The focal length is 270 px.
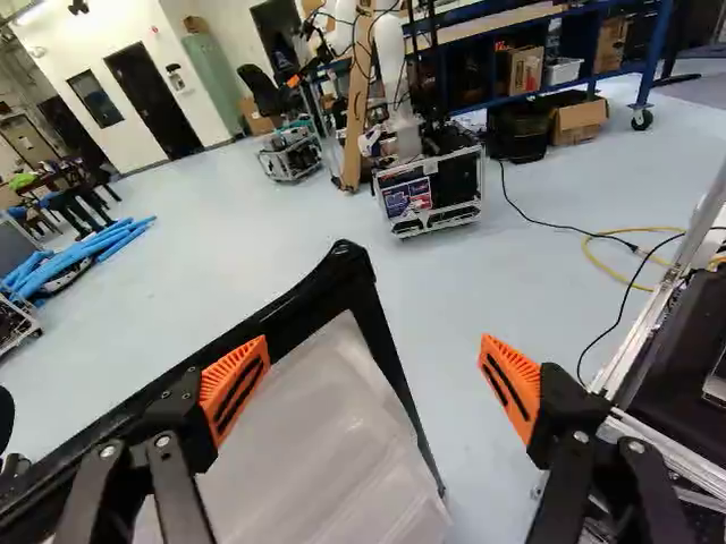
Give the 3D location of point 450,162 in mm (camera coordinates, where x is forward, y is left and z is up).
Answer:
(1347, -384, 607)

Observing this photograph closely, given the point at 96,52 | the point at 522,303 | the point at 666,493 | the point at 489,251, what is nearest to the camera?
the point at 666,493

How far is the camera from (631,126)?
2.045 metres

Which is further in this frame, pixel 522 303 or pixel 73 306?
pixel 73 306

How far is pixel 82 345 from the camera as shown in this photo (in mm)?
1682

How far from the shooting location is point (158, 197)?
3978 mm

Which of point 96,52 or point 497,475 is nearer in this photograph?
point 497,475

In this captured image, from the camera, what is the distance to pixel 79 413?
124.6 cm

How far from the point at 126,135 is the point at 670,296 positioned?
8.614 m

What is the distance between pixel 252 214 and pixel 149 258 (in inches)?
38.63

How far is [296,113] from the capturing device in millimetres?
3921

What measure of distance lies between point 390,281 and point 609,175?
5.051 ft

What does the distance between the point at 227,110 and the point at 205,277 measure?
19.124 feet

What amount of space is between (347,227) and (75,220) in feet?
11.285

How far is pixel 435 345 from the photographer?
1.058 meters

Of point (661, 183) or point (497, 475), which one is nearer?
point (497, 475)

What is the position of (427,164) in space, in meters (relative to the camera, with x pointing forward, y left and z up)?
(1.347, -0.265, 0.595)

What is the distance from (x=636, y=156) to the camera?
1.710 meters

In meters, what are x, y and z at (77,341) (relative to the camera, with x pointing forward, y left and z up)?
(1.724, 1.949, -0.380)

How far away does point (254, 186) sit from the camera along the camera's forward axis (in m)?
3.262

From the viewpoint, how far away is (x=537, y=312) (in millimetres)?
1065

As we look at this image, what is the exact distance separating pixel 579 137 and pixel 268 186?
299.7 cm

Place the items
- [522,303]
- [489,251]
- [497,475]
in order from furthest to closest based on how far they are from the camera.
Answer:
1. [489,251]
2. [522,303]
3. [497,475]
